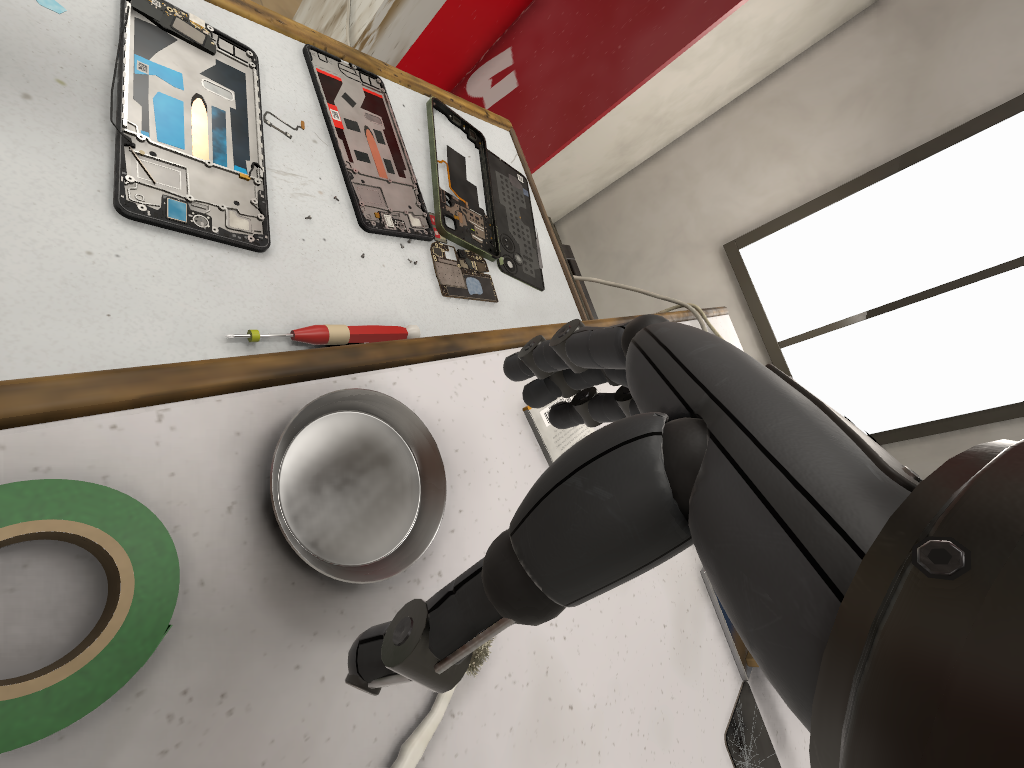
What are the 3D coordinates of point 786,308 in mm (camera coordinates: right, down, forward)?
(926, -255, 1588)

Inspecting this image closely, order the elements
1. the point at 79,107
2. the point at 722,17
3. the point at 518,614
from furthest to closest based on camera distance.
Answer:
the point at 722,17
the point at 79,107
the point at 518,614

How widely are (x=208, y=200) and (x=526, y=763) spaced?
0.346 m

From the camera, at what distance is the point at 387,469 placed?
216mm

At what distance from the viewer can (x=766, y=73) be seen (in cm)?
151.3

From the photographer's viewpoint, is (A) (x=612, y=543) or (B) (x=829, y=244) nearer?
(A) (x=612, y=543)

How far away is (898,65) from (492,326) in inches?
65.91

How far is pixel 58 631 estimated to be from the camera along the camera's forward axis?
132mm

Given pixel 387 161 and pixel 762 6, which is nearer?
pixel 387 161

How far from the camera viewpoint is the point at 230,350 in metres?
0.258

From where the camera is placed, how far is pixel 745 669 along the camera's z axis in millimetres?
411

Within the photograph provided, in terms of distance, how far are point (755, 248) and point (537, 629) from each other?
5.562 ft

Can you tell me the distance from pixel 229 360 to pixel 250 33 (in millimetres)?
295

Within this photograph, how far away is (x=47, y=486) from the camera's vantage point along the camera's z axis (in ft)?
0.412

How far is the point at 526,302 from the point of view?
48.7 centimetres

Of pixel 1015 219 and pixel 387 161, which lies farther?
pixel 1015 219

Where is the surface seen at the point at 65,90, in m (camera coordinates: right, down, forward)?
(-0.228, -0.150, 0.240)

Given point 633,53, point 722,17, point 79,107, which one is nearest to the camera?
point 79,107

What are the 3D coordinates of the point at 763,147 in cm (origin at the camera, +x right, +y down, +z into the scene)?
(83.8, -78.8, 156.8)

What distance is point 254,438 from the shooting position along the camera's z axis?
0.608 feet

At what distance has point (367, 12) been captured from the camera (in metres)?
0.856

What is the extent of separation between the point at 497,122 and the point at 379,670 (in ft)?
1.947

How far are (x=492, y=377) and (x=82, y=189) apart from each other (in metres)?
0.230
